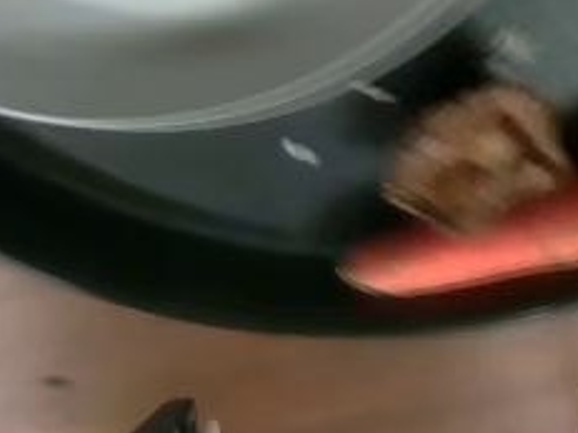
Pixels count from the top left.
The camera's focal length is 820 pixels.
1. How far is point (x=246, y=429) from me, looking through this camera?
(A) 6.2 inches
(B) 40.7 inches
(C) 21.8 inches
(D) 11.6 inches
(D) 11.6 inches
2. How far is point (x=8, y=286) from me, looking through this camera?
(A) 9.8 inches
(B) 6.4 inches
(A) 9.8 inches
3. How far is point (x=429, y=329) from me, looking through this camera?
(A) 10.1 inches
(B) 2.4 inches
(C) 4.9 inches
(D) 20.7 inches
(A) 10.1 inches
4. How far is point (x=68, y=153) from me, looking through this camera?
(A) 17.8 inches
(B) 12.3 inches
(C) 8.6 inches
(C) 8.6 inches
